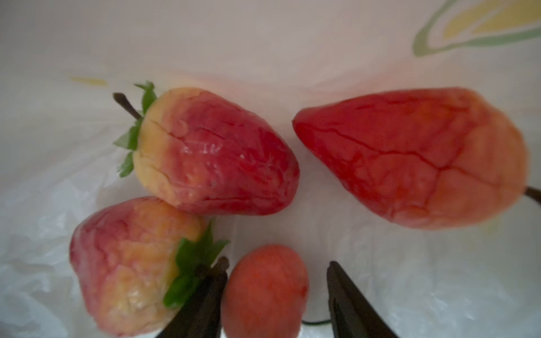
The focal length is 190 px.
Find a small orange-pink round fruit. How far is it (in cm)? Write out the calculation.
Position in the image: (265, 293)
Edge pixels: (224, 291), (308, 291)
Span in pixels = 308 − 224 = 84 px
Actual span ≈ 3.5 cm
Distance = focal length × actual span / span in pixels = 190 × 3.5 / 84 = 7.9 cm
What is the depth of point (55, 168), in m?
0.13
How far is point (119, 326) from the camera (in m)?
0.07
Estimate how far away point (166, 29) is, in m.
0.13
